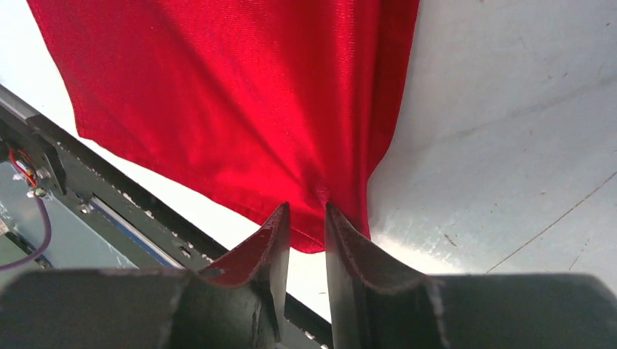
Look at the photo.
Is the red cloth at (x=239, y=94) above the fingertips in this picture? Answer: Yes
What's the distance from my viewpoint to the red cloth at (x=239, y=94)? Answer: Around 14.1 centimeters
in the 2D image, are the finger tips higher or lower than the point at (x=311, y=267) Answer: Higher
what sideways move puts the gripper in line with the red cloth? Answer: 3.1 centimeters to the left
